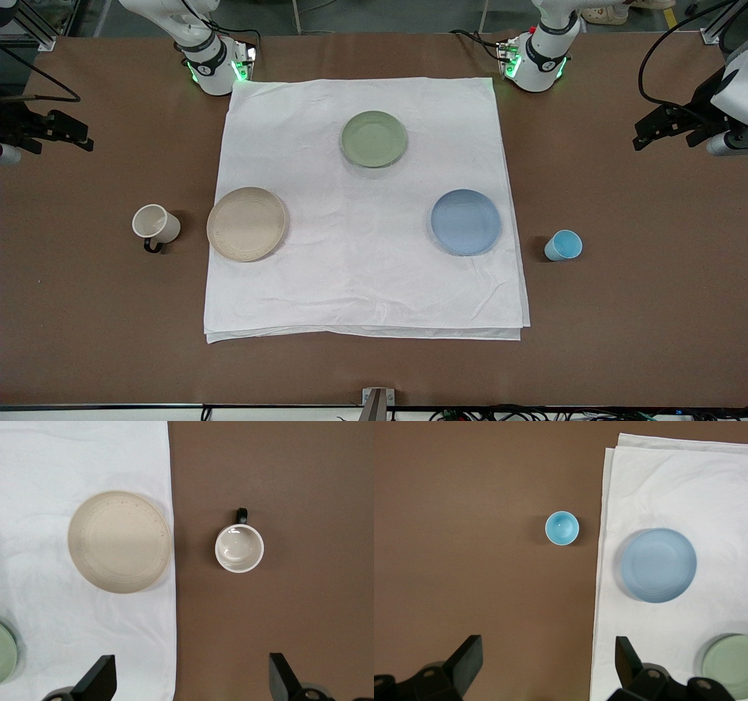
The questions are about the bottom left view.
width of the empty gray plate at [119, 542] in scene - 226 mm
camera-to-empty gray plate at [119, 542] distance - 581 mm
lens-to-white mug at [239, 549] distance - 591 mm
